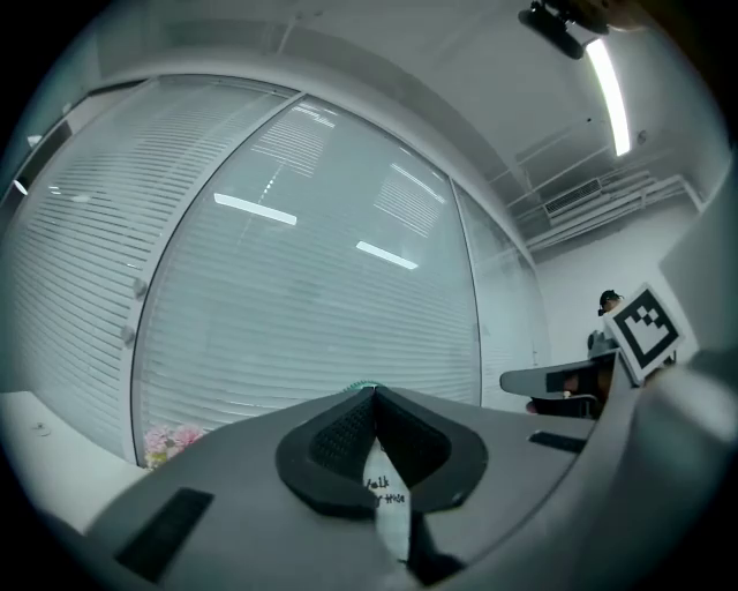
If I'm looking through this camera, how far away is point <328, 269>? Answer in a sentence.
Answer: The depth is 442 mm.
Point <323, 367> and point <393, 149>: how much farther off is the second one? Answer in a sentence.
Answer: My estimate is 461 mm.
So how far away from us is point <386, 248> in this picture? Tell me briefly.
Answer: Around 568 mm.
